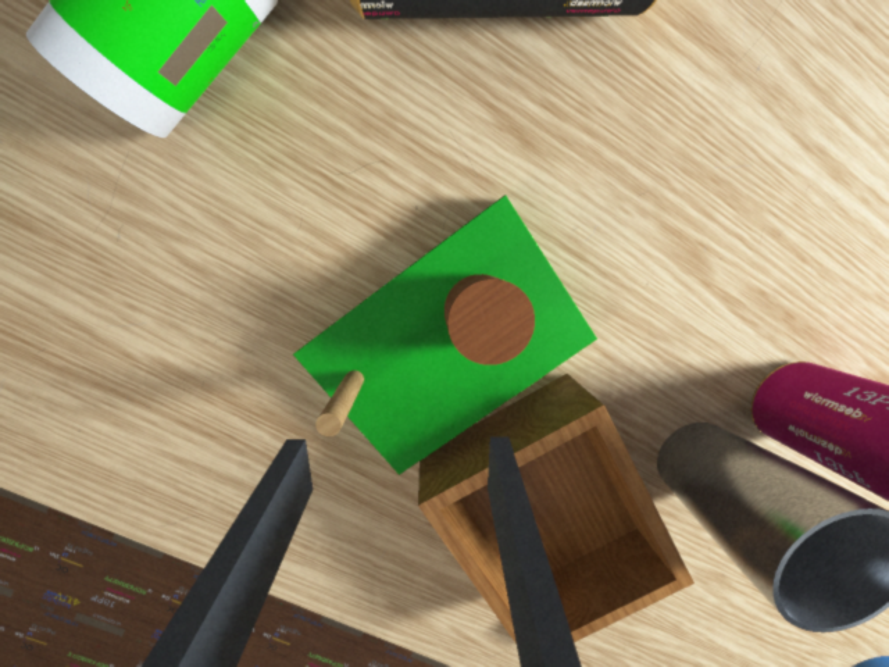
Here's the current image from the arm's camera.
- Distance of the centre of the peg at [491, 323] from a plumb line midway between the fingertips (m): 0.045
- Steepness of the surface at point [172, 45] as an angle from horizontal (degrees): 54
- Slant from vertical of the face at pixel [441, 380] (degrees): 90
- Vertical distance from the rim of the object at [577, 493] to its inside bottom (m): 0.038
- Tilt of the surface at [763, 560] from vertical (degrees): 3
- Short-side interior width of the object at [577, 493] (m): 0.090
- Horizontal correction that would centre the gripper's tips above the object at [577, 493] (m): 0.127
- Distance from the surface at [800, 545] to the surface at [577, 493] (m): 0.112
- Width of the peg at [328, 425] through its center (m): 0.010
